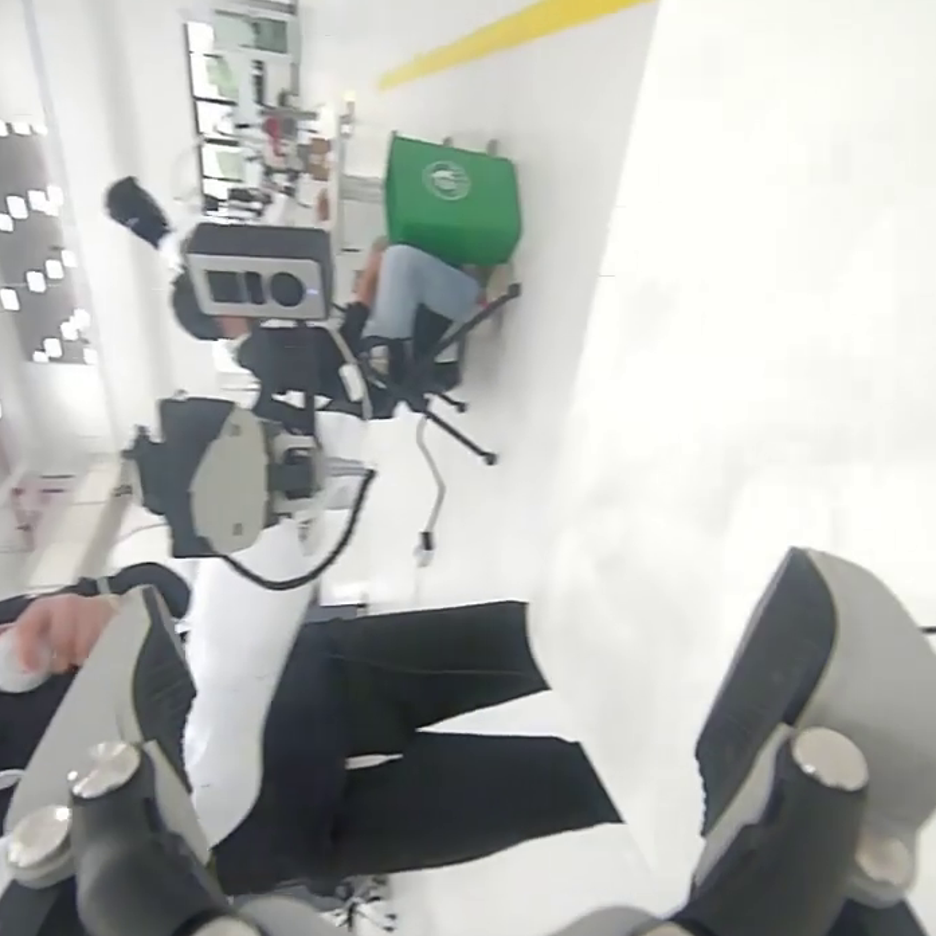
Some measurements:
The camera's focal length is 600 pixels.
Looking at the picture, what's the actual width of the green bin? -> Approx. 0.49 meters.
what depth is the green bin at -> Approx. 2.06 meters.
